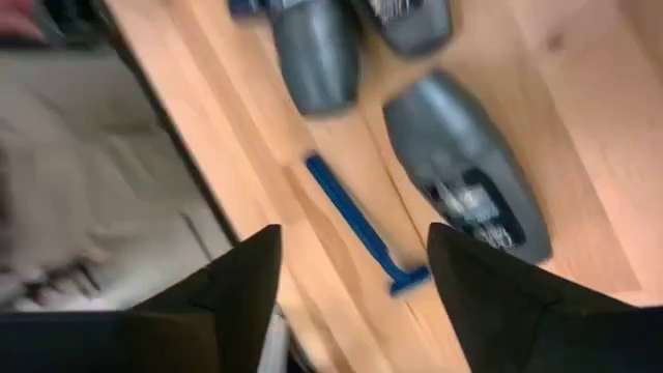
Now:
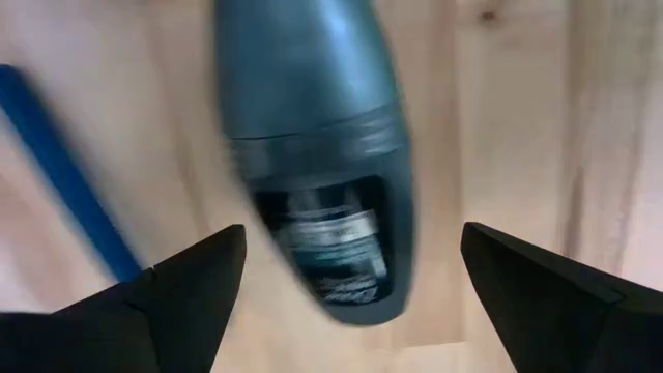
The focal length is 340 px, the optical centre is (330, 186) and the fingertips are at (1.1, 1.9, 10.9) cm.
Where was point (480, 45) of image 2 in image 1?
[555, 65]
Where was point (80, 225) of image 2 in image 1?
[351, 225]
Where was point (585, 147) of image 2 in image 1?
out of view
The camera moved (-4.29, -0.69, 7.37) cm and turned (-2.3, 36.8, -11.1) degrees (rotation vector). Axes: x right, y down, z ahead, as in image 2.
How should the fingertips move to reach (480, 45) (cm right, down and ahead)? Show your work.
Match in image 1: (555, 65)
Lens distortion: small
Without the rotation = (555, 65) rotated by (2.3, -36.8, 11.1) degrees = (329, 91)
Shift in x = 329 - 480 = -151 px
Pixels from centre = 329 - 330 = -1 px
Depth = (focal length * move right - pixels from centre * move ahead) / shift = (340 * (-4.29) - (-1) * 7.37) / (-151) = (-1458.6 - (-7.37)) / (-151) = -1451.23 / (-151) = 9.6 cm
Right of the camera = (x - centre x) * depth / focal length = (480 - 330) * 9.6 / 340 = 4.2 cm
Down from the camera = (y - centre y) * depth / focal length = (45 - 186) * 9.6 / 340 = -4.0 cm
Offset = (right, down, depth) - fingertips = (4.2, -4.0, 9.6) - (1.1, 1.9, 10.9) = (3.1, -5.9, -1.3) cm
Between the fingers? no
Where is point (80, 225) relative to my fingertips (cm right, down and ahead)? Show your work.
Match in image 1: (351, 225)
Lens distortion: small
Without the rotation = (351, 225) rotated by (2.3, -36.8, 11.1) degrees = (100, 196)
Shift in y = 196 - 225 = -29 px
Pixels from centre = 196 - 186 = 10 px
Depth = (focal length * move down - pixels from centre * move ahead) / shift = (340 * (-0.69) - 10 * 7.37) / (-29) = (-234.6 - 73.7) / (-29) = -308.3 / (-29) = 10.6 cm
Right of the camera = (x - centre x) * depth / focal length = (80 - 330) * 10.6 / 340 = -7.8 cm
Down from the camera = (y - centre y) * depth / focal length = (225 - 186) * 10.6 / 340 = 1.2 cm
Offset = (right, down, depth) - fingertips = (-7.8, 1.2, 10.6) - (1.1, 1.9, 10.9) = (-8.9, -0.7, -0.3) cm
Between the fingers? no
